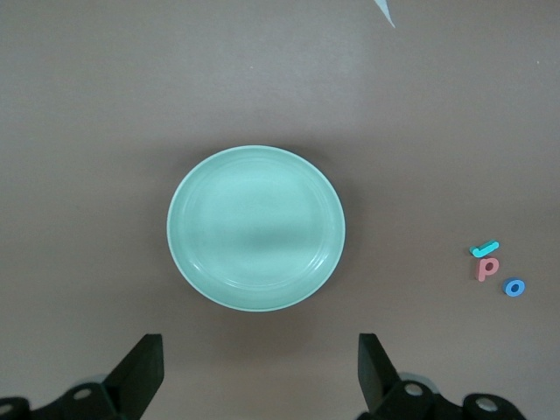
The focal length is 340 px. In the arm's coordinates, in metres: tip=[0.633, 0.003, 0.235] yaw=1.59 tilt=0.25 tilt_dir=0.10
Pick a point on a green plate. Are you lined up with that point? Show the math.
Green plate: at (255, 218)
Spot straight below the gripper: (268, 200)
Offset right in the picture ≈ -0.015 m
Offset up in the picture ≈ -0.021 m
Picture right, in the arm's axes = (cos(yaw), sin(yaw)) = (cos(1.59), sin(1.59)) = (-0.019, 1.000)
Picture up, in the arm's axes = (-sin(yaw), cos(yaw)) = (-1.000, -0.019)
Move = offset right · picture right + offset up · picture up = -0.015 · (-0.019, 1.000) + (-0.021) · (-1.000, -0.019) = (0.021, -0.015) m
Target = tip + move = (0.633, 0.003) + (0.021, -0.015) = (0.654, -0.012) m
Distance to move = √(0.021² + (-0.015)²) = 0.026 m
Lined up (within 0.02 m)? 0.026 ≥ 0.02, so no
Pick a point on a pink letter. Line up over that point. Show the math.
Pink letter: at (486, 267)
Spot straight below the gripper: (268, 200)
Offset right in the picture ≈ 0.273 m
Offset up in the picture ≈ -0.098 m
Picture right, in the arm's axes = (cos(yaw), sin(yaw)) = (cos(1.59), sin(1.59)) = (-0.019, 1.000)
Picture up, in the arm's axes = (-sin(yaw), cos(yaw)) = (-1.000, -0.019)
Move = offset right · picture right + offset up · picture up = 0.273 · (-0.019, 1.000) + (-0.098) · (-1.000, -0.019) = (0.093, 0.275) m
Target = tip + move = (0.633, 0.003) + (0.093, 0.275) = (0.726, 0.278) m
Distance to move = √(0.093² + 0.275²) = 0.290 m
Lined up before moving (within 0.02 m)? 0.290 ≥ 0.02, so no
